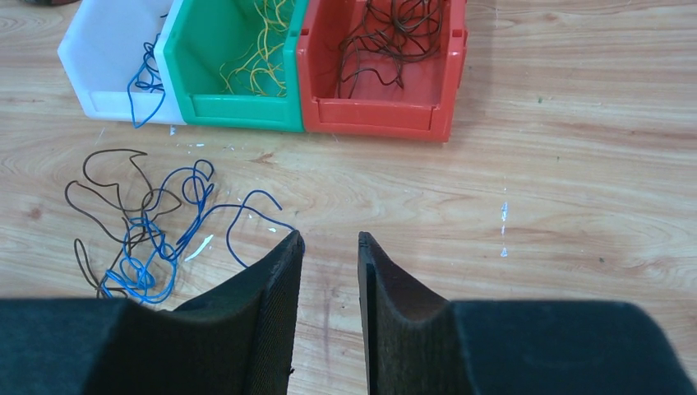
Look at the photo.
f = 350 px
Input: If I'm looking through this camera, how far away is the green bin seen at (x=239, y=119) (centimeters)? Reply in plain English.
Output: About 31.4 cm from the camera.
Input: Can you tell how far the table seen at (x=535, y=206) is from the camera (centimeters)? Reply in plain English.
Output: About 27.0 cm.
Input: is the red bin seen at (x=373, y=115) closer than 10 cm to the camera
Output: nope
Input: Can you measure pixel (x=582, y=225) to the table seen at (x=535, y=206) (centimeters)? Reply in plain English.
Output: approx 3.4 cm
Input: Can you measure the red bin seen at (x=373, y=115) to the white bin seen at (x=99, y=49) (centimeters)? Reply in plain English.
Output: It's about 29.8 cm.
